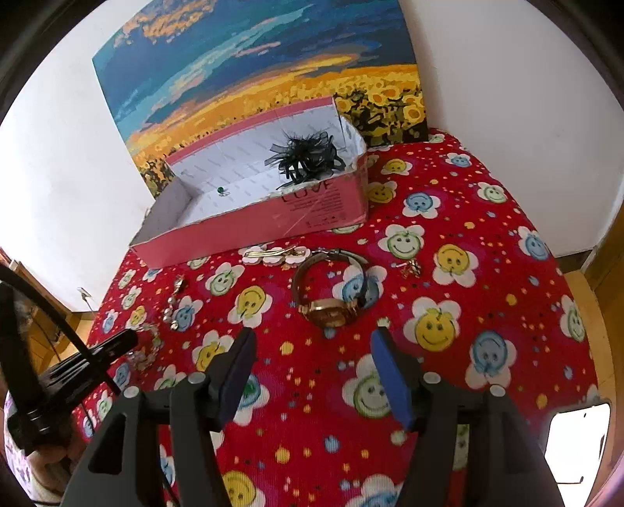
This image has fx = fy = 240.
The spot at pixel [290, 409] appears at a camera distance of 13 centimetres.
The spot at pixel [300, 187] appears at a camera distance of 18 centimetres.
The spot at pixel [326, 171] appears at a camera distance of 26 centimetres.
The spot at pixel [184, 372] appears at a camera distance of 16 centimetres.
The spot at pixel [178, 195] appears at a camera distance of 33 centimetres.
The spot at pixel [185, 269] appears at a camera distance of 24 centimetres.
